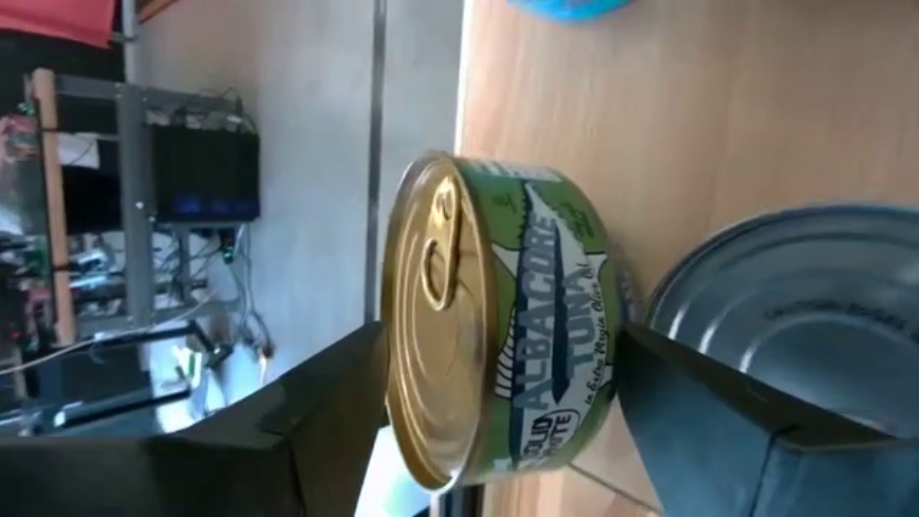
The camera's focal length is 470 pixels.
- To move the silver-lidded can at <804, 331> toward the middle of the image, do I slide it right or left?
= left
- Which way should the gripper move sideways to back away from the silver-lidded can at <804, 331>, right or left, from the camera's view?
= left
